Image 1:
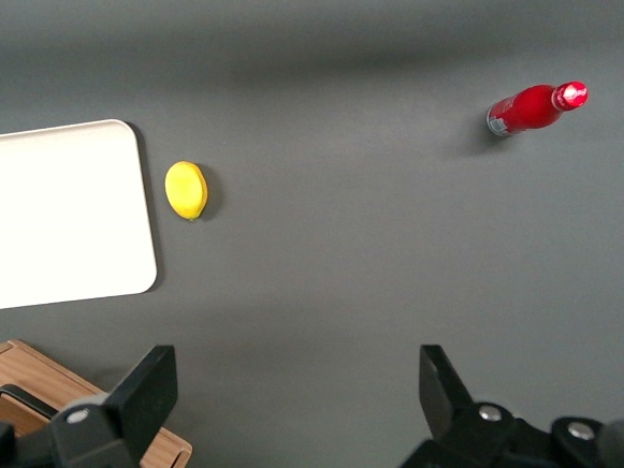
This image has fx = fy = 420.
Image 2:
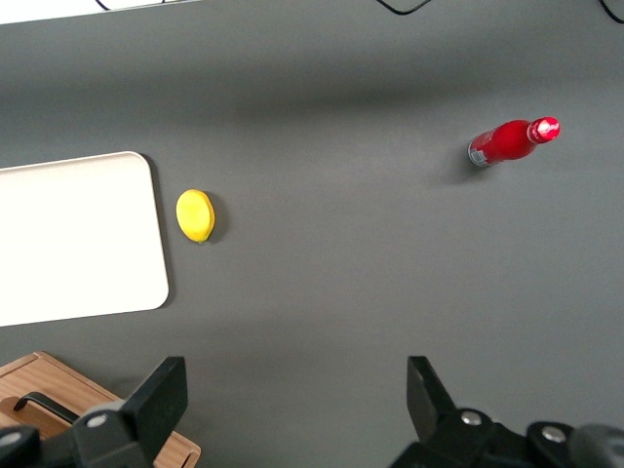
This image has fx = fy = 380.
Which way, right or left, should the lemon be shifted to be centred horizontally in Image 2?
right

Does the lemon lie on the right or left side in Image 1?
left

